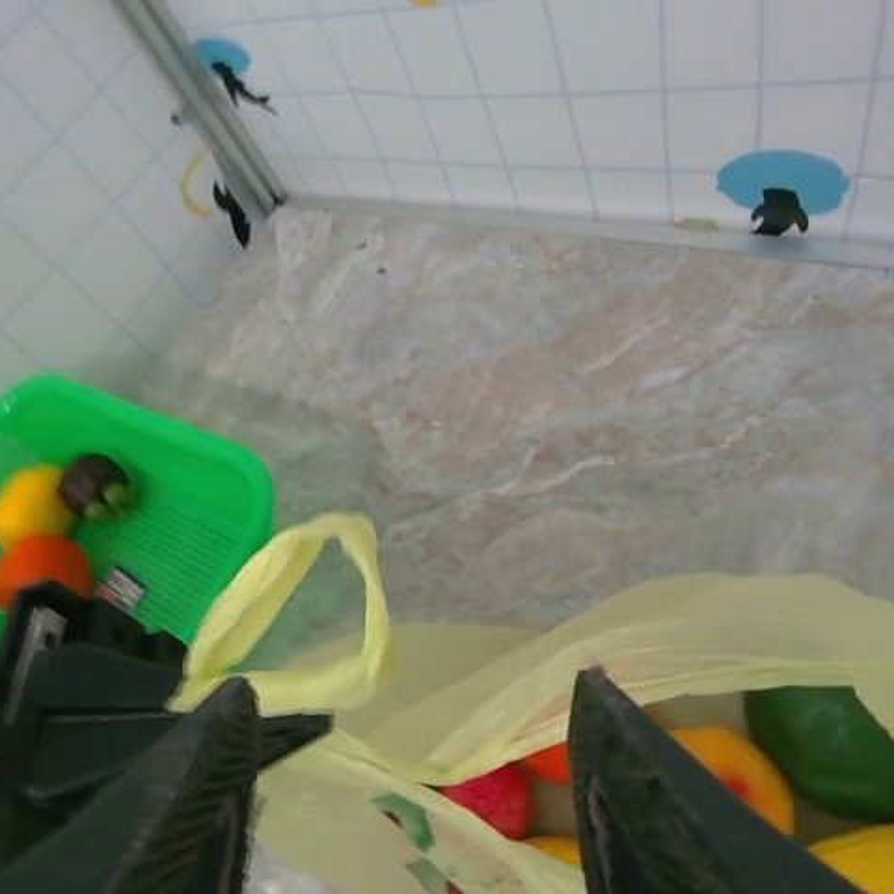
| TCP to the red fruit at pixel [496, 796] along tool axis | 19 cm |
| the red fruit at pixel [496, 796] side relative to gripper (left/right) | right |
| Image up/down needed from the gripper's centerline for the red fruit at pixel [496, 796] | down |
